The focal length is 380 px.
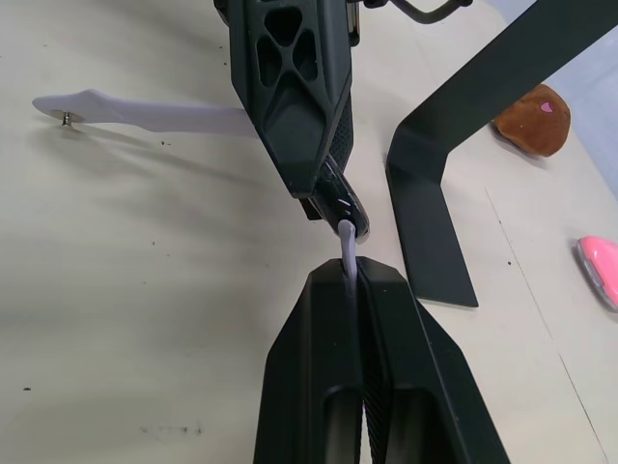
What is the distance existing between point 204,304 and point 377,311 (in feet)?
0.26

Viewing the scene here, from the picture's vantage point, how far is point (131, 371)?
0.358 feet

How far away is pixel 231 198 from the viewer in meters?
0.16

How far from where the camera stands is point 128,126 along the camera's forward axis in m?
0.15

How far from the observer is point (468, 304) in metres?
0.22

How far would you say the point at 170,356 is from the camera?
0.384ft

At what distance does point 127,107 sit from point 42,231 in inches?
1.90

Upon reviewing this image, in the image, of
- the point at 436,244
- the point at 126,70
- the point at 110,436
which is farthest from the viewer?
the point at 436,244

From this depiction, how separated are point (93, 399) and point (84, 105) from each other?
97mm

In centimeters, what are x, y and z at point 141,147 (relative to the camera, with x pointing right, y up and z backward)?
(-6.6, 3.3, -14.9)

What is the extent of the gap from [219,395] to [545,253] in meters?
0.31

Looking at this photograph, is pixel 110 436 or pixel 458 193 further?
pixel 458 193

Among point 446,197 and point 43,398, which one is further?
point 446,197

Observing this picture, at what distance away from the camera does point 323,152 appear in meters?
0.09

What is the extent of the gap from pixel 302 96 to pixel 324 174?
0.02 m

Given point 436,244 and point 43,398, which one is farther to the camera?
point 436,244

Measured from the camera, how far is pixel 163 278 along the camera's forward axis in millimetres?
128

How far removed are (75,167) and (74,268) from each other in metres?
0.04

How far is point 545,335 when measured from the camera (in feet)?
0.82

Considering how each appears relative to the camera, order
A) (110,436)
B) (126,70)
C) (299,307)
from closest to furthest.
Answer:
(299,307) < (110,436) < (126,70)

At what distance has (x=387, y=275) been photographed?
81mm

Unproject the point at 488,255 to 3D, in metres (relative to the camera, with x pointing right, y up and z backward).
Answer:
(0.127, -0.017, -0.265)

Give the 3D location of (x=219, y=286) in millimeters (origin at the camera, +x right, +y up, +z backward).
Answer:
(-32, -20, -137)
